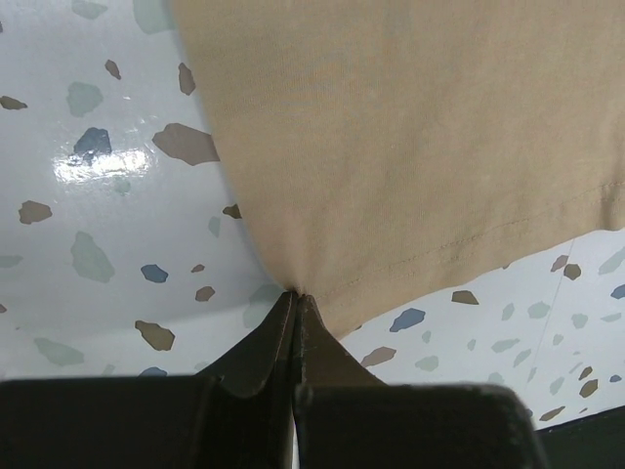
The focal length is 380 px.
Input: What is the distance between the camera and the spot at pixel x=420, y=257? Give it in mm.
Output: 163
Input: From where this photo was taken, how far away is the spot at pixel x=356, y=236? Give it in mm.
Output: 151
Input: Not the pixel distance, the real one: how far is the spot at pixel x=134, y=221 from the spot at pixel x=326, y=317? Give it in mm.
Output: 86
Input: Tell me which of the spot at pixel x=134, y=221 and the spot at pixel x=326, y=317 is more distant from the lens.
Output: spot at pixel x=326, y=317
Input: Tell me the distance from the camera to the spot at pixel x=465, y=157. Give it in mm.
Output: 146
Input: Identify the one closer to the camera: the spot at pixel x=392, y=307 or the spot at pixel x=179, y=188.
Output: spot at pixel x=179, y=188
